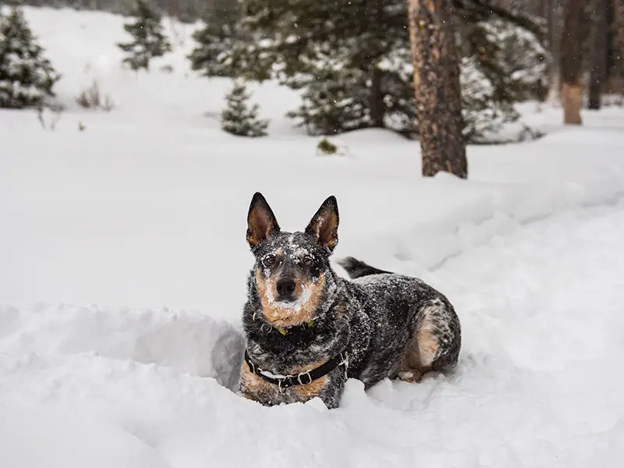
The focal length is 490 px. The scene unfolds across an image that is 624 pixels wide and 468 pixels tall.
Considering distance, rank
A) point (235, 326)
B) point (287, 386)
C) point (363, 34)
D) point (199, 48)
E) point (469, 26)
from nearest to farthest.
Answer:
1. point (287, 386)
2. point (235, 326)
3. point (469, 26)
4. point (363, 34)
5. point (199, 48)

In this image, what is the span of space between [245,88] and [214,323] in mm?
17262

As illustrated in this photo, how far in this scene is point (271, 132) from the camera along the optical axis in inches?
819

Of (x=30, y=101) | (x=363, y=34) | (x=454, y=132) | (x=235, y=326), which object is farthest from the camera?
(x=30, y=101)

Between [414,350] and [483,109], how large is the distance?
50.0ft

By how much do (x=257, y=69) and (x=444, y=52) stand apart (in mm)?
6657

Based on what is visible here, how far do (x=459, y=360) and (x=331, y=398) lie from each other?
5.21 feet

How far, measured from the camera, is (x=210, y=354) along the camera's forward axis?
155 inches

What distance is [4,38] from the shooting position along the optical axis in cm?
1872

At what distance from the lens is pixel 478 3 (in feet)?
41.8

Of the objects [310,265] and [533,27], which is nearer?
[310,265]

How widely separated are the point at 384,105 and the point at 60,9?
1566 inches

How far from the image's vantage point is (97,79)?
24.8 meters

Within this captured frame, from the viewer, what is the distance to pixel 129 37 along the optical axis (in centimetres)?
4019

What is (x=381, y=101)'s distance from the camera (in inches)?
728

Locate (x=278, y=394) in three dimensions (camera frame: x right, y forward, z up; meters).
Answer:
(-0.24, 3.54, -1.15)

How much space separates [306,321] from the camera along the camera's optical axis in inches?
143

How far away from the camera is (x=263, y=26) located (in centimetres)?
1448

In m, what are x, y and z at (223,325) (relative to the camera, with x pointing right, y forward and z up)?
(-0.74, 4.13, -0.77)

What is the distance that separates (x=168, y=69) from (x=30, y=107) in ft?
44.7

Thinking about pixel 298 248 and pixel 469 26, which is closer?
pixel 298 248

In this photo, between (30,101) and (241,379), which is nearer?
(241,379)

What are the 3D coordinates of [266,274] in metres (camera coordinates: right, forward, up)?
(-0.33, 3.58, -0.29)
